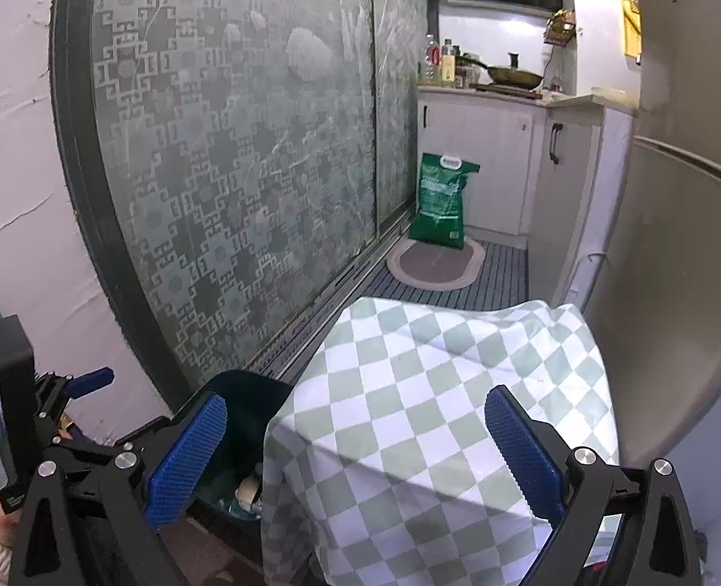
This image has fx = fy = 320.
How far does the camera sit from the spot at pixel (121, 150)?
Roughly 31.2 cm from the viewpoint.

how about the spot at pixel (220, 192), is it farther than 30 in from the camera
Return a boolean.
false

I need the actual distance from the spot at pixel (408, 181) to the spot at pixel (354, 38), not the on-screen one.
Roughly 90.3 cm.

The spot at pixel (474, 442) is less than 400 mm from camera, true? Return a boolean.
true

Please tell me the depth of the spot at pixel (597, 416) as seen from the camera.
Maybe 20.4 cm.

